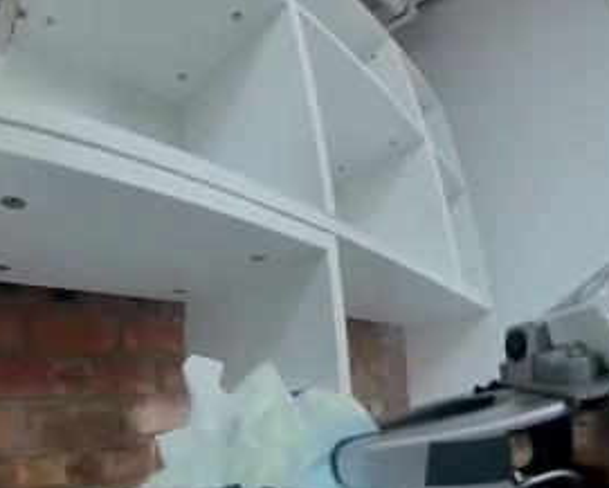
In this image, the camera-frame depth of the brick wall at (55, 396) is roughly 31 cm.
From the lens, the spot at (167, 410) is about 42 cm away.
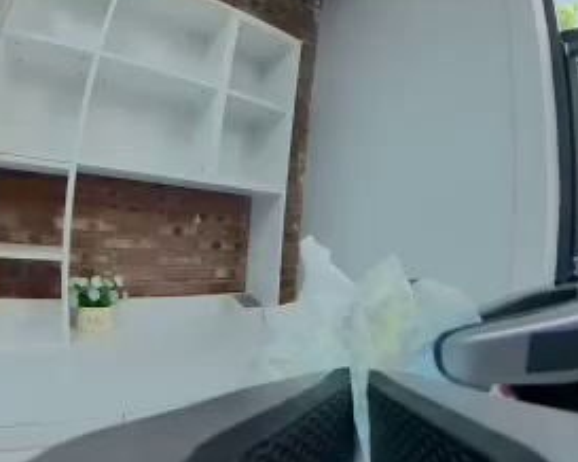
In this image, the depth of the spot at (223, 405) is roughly 8 cm.
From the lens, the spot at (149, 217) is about 124 cm away.
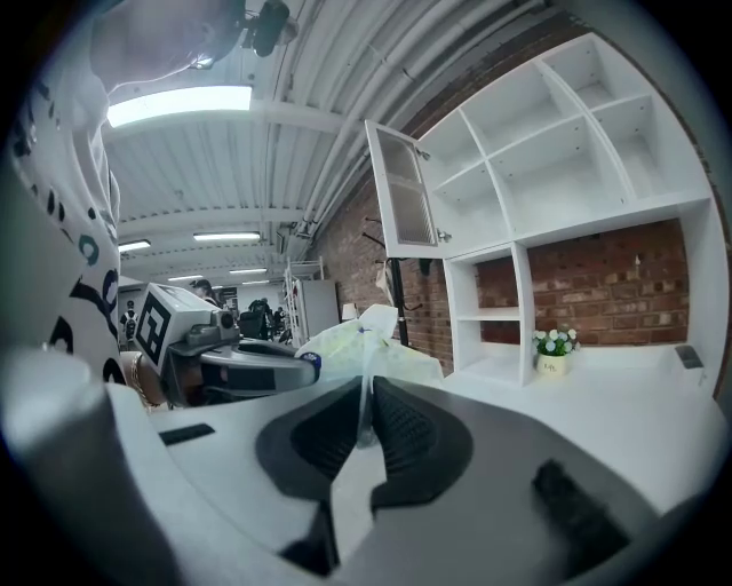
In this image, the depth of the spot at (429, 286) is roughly 117 cm.
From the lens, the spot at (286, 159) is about 174 cm away.
